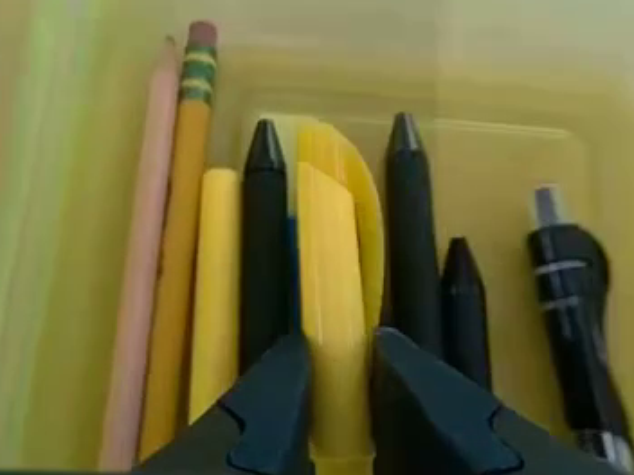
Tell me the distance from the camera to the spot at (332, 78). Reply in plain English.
The distance between the lens and the spot at (332, 78) is 14.8 cm.

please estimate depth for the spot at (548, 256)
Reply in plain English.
The spot at (548, 256) has a depth from the camera of 13.0 cm.

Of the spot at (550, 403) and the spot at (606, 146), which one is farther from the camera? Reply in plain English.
Depth comparison of the spot at (606, 146) and the spot at (550, 403): the farther is the spot at (606, 146).

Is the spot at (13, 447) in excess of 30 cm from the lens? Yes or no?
No

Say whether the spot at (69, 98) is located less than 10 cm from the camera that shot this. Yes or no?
No

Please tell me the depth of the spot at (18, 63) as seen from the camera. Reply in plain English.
The spot at (18, 63) sits 14.1 cm from the camera.

